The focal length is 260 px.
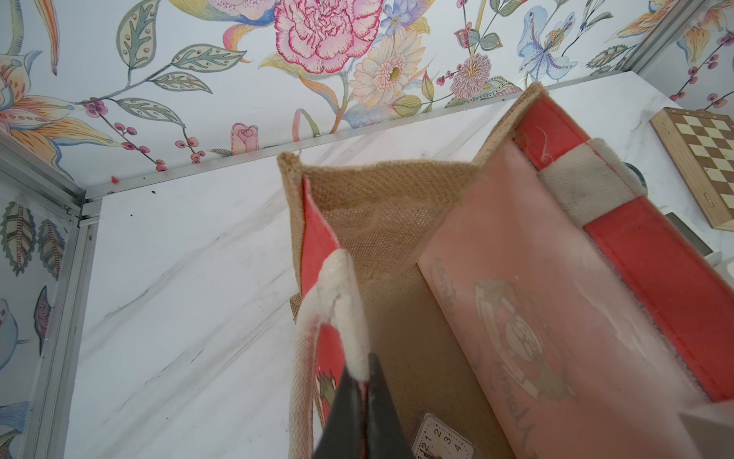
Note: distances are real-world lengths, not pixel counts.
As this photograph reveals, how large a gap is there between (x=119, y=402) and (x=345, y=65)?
0.48 meters

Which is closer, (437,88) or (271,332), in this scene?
(271,332)

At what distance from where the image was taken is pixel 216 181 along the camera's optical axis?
403 mm

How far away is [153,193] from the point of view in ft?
1.27

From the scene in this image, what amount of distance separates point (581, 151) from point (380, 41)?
342mm

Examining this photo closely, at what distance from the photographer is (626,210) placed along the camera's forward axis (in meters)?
0.14

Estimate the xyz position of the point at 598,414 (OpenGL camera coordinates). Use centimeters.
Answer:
(16.1, -12.2, -17.6)

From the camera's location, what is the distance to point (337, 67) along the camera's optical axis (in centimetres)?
39.5

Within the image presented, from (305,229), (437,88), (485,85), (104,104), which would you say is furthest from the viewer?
(485,85)

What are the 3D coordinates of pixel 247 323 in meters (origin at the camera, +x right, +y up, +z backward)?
(-0.140, -0.113, -0.310)

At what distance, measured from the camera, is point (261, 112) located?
0.41 meters

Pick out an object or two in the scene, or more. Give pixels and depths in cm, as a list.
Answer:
- square white-faced clock [441,441]: 25.2 cm

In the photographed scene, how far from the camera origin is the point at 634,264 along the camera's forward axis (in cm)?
14.1

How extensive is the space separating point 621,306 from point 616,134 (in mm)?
531

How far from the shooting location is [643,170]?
18.13 inches

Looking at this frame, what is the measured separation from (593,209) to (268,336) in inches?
12.59

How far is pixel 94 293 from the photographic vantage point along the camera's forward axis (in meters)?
0.32

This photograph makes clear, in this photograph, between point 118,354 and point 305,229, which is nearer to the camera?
point 305,229
